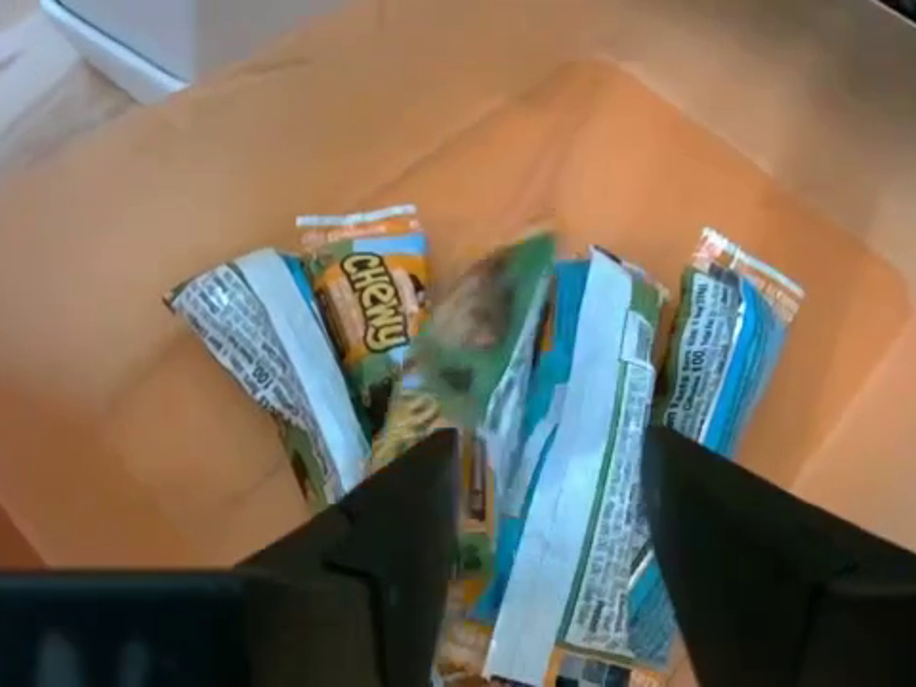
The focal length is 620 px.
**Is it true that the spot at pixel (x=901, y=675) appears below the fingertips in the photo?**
yes

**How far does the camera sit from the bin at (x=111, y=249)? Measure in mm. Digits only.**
161

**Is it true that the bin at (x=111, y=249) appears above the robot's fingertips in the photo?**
yes

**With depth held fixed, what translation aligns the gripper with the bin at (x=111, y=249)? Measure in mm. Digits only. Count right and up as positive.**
[-112, 25]

